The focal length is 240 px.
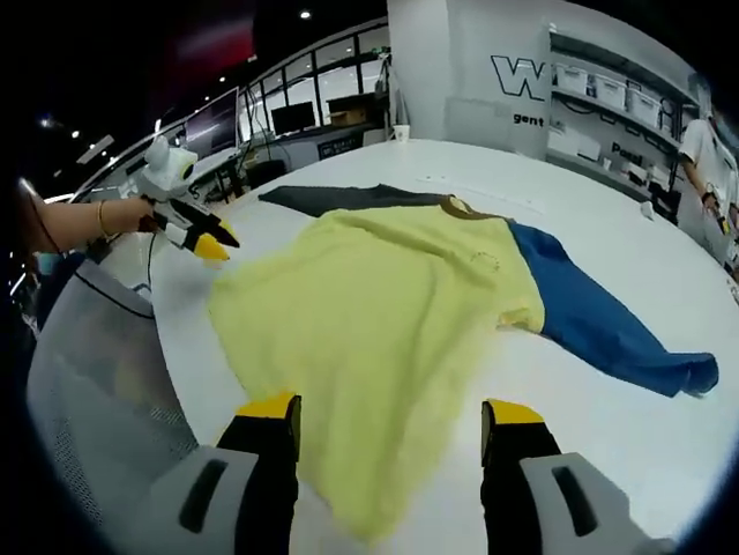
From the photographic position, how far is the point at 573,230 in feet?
1.062

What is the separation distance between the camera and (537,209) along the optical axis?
1.255 feet

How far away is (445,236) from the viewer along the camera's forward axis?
30.6 cm

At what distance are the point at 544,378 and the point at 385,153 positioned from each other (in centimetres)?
85.7

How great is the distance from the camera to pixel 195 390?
0.173 meters

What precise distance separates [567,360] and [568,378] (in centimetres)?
1.9

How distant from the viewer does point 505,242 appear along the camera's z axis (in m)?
0.285

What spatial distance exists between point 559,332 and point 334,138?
7.980 feet

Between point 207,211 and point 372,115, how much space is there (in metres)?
2.640

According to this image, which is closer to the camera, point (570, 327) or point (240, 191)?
point (570, 327)

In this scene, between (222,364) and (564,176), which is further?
(564,176)

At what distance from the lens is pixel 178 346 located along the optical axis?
215mm

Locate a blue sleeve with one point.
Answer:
[601, 324]

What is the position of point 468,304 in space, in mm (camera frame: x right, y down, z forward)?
(84, 16, 224)

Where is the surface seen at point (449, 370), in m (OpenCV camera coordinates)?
(0.054, 0.065, 0.177)

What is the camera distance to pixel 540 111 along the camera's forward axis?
5.013 ft

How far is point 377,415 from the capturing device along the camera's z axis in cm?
15.8

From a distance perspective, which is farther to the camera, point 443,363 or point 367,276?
point 367,276
